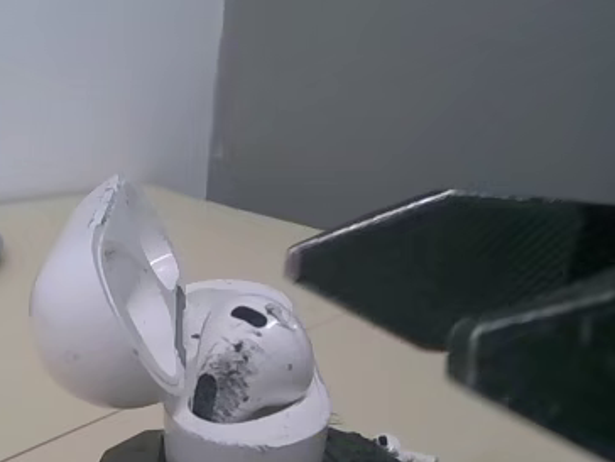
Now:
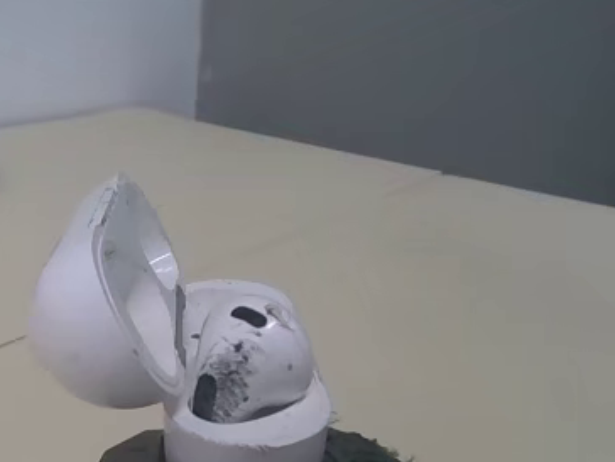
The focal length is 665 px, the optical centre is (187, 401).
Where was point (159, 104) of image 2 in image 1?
[169, 182]
